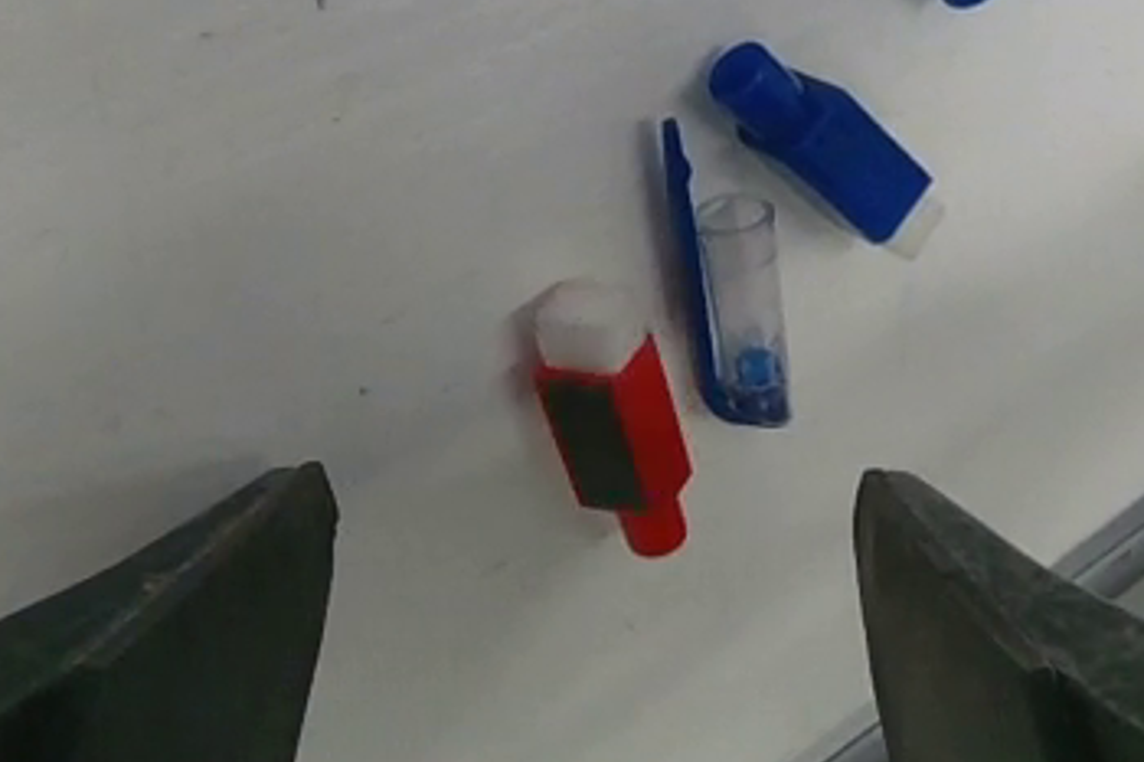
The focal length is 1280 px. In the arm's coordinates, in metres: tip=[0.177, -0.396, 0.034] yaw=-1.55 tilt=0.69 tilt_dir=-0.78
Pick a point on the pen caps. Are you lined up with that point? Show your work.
Pen caps: pixel (612, 416)
Where the gripper would land if lowered straight down: (509, 413)
Error right in the image ~ 0.009 m
Error up in the image ~ 0.003 m
Image right, in the arm's axes = (cos(yaw), sin(yaw)) = (cos(-1.55), sin(-1.55)) = (0.021, -1.000)
Image up, in the arm's axes = (-sin(yaw), cos(yaw)) = (1.000, 0.021)
Move = error right * image right + error up * image up = 0.009 * (0.021, -1.000) + 0.003 * (1.000, 0.021) = (0.003, -0.009) m
New position = tip + move = (0.177, -0.396) + (0.003, -0.009) = (0.180, -0.405) m
Length of the move = sqrt(0.003**2 + (-0.009)**2) = 0.009 m
Lined up (within 0.02 m)? 0.009 < 0.02, so yes
